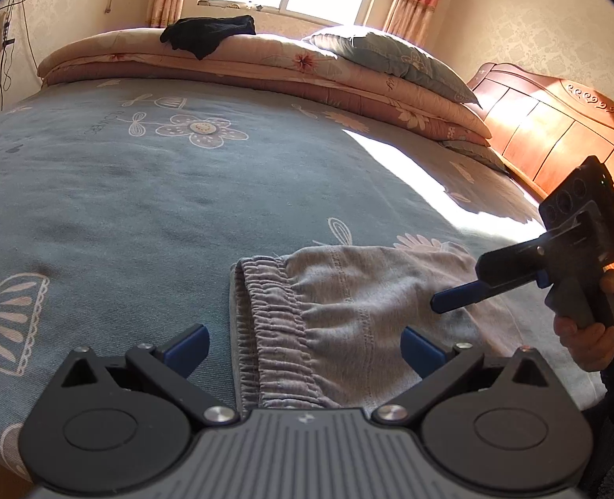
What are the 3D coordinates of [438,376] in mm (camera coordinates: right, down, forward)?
(37, 36, 72)

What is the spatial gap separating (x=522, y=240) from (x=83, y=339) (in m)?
0.833

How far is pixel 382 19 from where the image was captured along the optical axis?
1.931 m

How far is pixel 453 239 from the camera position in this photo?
0.467 meters

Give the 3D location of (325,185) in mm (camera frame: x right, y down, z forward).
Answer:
(29, -101, 459)

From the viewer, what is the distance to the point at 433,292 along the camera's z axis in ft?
0.859

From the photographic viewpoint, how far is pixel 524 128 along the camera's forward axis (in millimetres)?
1089

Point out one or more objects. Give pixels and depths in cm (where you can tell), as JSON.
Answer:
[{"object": "blue flowered bedsheet", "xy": [150, 197], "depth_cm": 31.8}, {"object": "blue pillow", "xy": [387, 58], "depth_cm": 86.3}, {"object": "wooden headboard", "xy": [545, 122]}, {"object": "black garment", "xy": [208, 33], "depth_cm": 71.1}]

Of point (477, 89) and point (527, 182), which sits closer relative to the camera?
point (527, 182)

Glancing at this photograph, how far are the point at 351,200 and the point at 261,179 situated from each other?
0.463 ft

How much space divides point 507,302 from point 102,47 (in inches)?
53.06

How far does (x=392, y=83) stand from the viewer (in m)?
0.953

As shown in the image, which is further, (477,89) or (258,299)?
(477,89)

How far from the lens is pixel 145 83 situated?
719 mm

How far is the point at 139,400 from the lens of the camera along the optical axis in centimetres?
5.7

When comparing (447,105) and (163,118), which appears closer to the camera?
(163,118)

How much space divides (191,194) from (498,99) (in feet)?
5.834

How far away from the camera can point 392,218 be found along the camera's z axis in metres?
0.447
